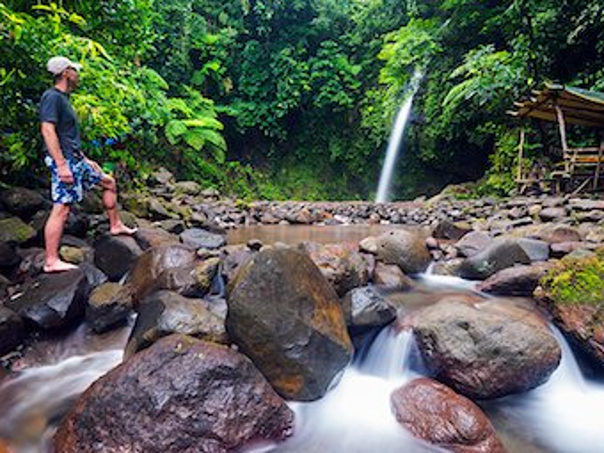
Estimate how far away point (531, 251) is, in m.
4.488
